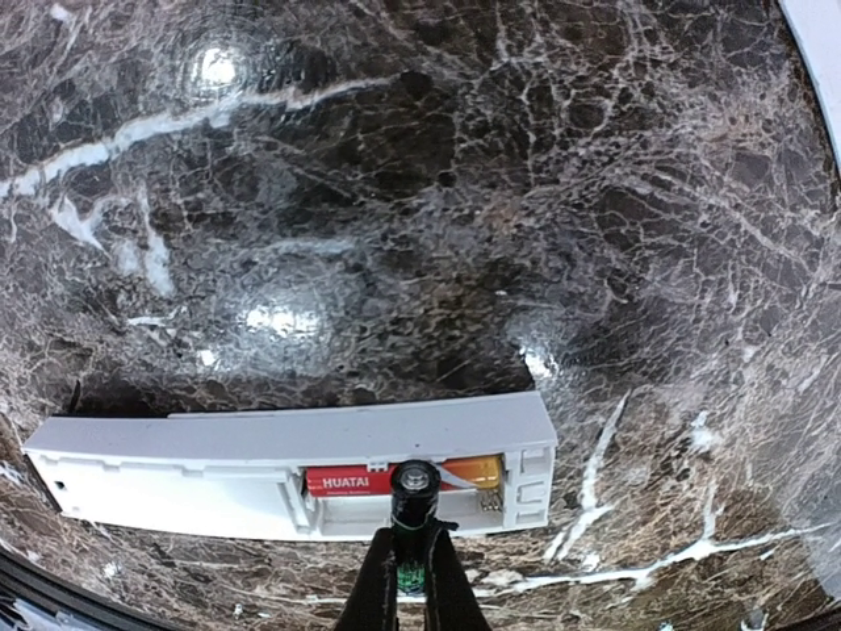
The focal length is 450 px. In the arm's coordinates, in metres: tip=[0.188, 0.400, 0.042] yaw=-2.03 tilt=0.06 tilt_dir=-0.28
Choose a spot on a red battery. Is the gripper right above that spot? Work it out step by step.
Red battery: at (480, 472)
Spot straight below the gripper: (409, 545)
Offset right in the picture ~ 0.015 m
Offset up in the picture ~ 0.016 m
Picture right, in the arm's axes = (cos(yaw), sin(yaw)) = (cos(-2.03), sin(-2.03)) = (-0.443, -0.896)
Picture up, in the arm's axes = (-sin(yaw), cos(yaw)) = (0.896, -0.443)
Move = offset right * picture right + offset up * picture up = 0.015 * (-0.443, -0.896) + 0.016 * (0.896, -0.443) = (0.008, -0.021) m
Target = tip + move = (0.188, 0.400) + (0.008, -0.021) = (0.196, 0.379) m
Distance to move = sqrt(0.008**2 + (-0.021)**2) = 0.022 m
Lined up (within 0.02 m)? 0.022 >= 0.02, so no
